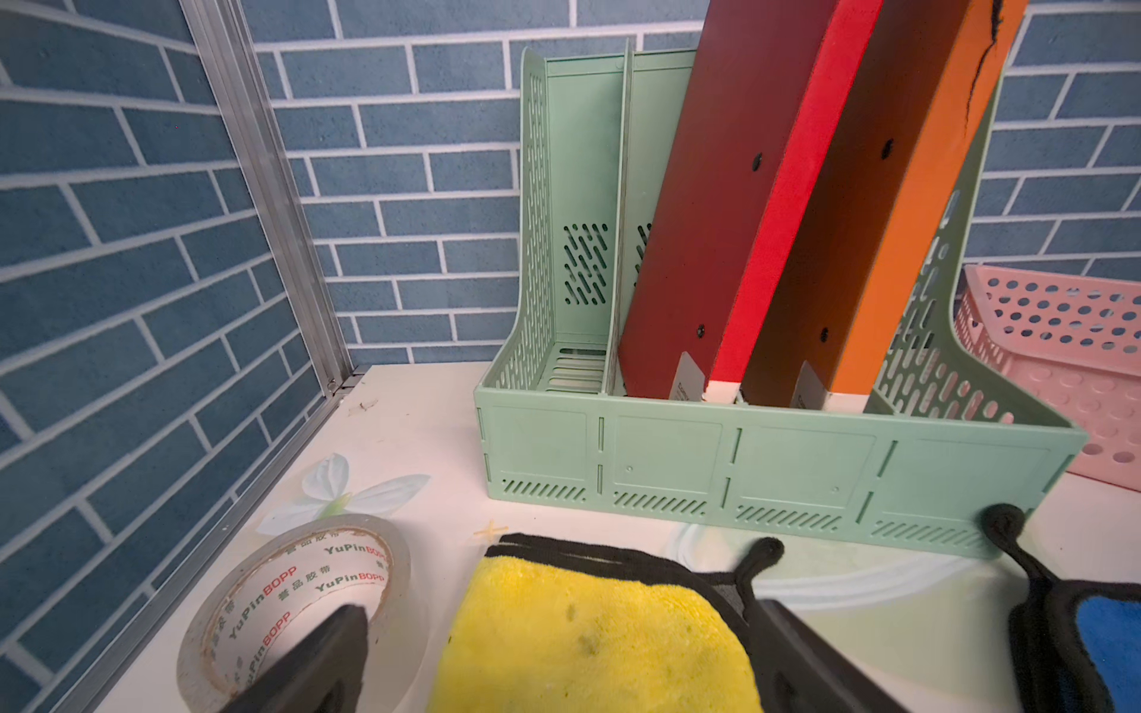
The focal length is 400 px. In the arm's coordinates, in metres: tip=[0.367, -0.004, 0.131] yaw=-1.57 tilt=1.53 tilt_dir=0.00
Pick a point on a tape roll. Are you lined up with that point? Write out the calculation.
Tape roll: pixel (339, 560)
Spot straight below the gripper: below the picture
Error right in the picture ≈ -0.131 m
Error up in the picture ≈ 0.095 m
Picture right, in the arm's axes = (cos(yaw), sin(yaw)) = (cos(-1.57), sin(-1.57)) = (0.001, -1.000)
Picture up, in the arm's axes = (-sin(yaw), cos(yaw)) = (1.000, 0.001)
Move = error right × picture right + error up × picture up = -0.131 × (0.001, -1.000) + 0.095 × (1.000, 0.001) = (0.095, 0.131) m
New position = tip + move = (0.367, -0.004) + (0.095, 0.131) = (0.462, 0.127) m
Length of the move = √(0.095² + 0.131²) = 0.162 m
Lined up (within 0.02 m)? 0.162 ≥ 0.02, so no
